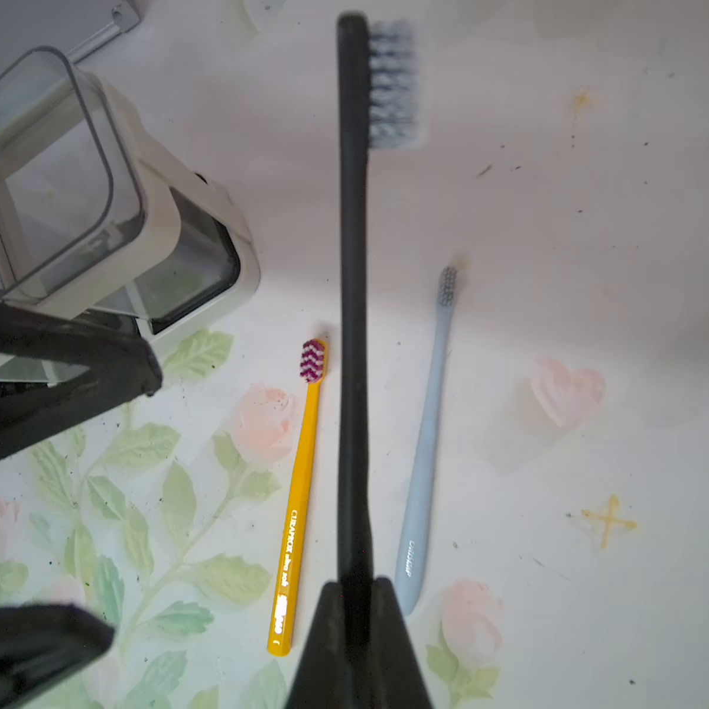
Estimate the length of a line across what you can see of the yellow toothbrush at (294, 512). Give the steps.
True size ≈ 17.7 cm
Edge pixels: (278, 656), (315, 339)
Size in pixels = √((315 - 278)² + (656 - 339)²) = 319 px
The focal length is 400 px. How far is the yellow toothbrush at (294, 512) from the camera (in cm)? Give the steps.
Distance = focal length · true size / size in pixels = 400 · 17.7 / 319 = 22.2 cm
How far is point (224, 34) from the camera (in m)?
0.268
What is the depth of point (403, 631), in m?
0.078
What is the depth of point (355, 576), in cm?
8.8
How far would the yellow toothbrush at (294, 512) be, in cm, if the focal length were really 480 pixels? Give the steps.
Distance = focal length · true size / size in pixels = 480 · 17.7 / 319 = 26.6 cm
